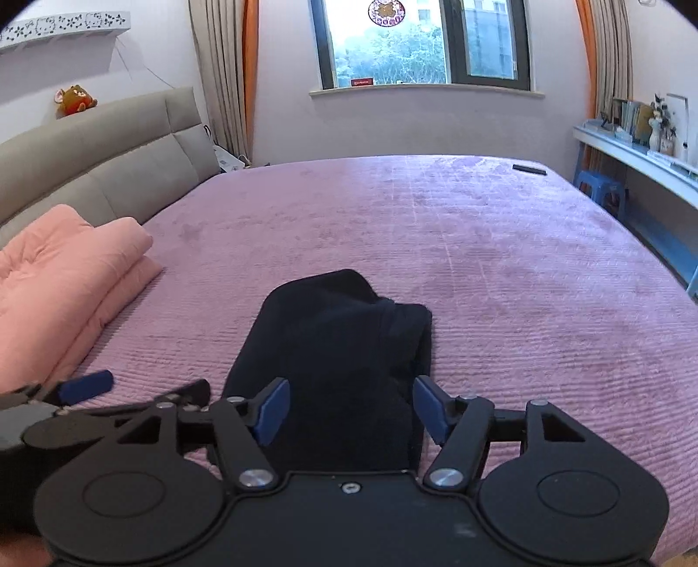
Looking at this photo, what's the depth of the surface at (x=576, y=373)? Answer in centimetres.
39.3 centimetres.

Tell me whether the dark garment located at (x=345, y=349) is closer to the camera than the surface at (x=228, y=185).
Yes.

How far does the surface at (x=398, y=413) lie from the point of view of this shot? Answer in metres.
0.361 metres.

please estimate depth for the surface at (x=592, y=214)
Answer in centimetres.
85.9 centimetres.

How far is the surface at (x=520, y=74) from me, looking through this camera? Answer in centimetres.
165.4 centimetres.

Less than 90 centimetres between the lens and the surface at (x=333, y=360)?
Yes.

